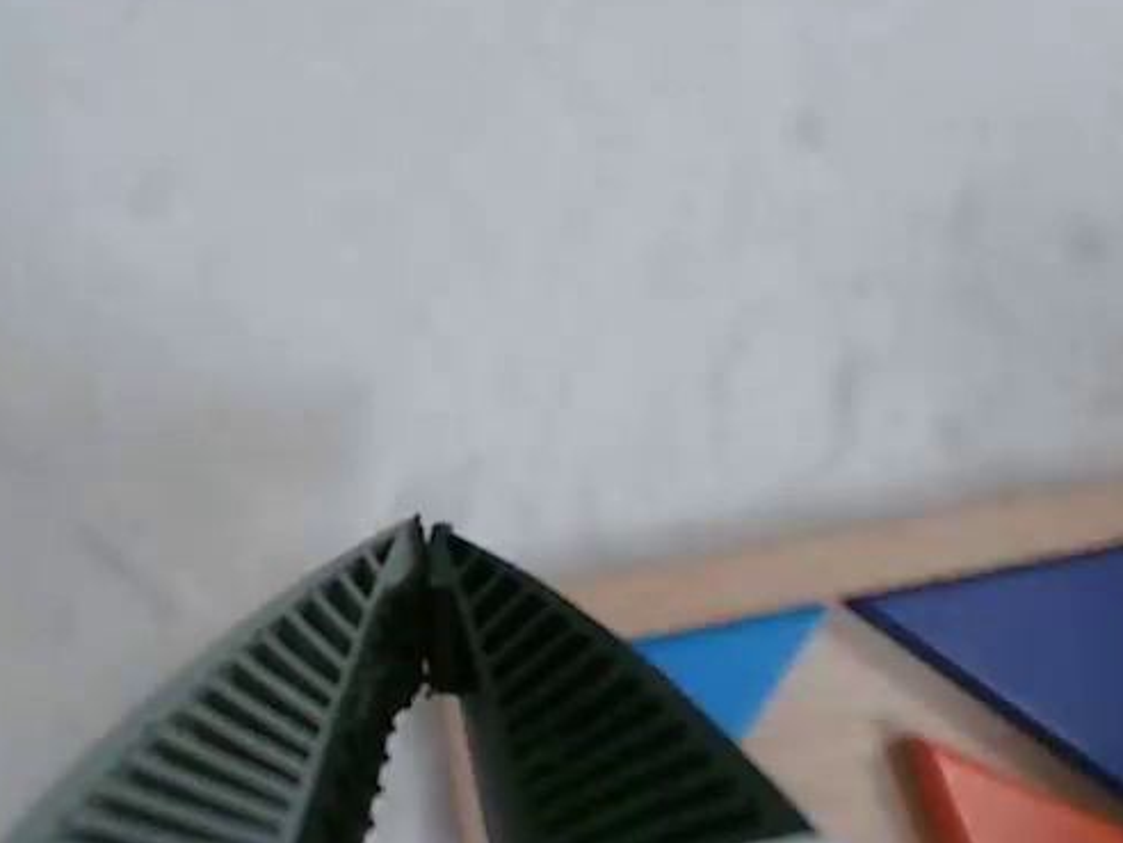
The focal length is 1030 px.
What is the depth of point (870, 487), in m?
0.159
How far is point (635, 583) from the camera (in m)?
0.148
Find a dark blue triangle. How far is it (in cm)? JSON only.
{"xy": [1062, 645], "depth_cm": 14.9}
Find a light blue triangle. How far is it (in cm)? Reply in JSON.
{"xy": [726, 668], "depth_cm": 14.6}
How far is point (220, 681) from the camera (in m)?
0.096
